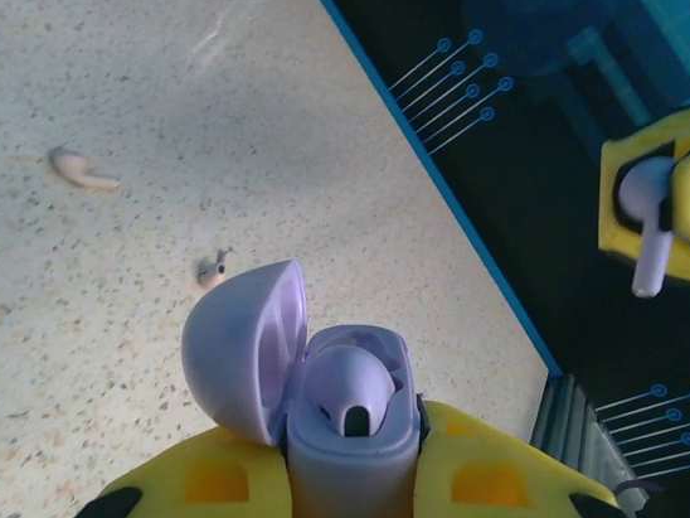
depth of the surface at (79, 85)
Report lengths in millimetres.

About 281 millimetres from the camera.

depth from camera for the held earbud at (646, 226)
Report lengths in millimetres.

Looks like 117 millimetres.

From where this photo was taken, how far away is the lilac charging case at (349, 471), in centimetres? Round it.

It's about 7 centimetres away.

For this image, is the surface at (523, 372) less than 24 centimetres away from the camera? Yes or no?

No

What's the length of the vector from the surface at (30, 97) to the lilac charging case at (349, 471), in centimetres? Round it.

About 27 centimetres.

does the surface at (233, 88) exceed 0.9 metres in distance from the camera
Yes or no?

No

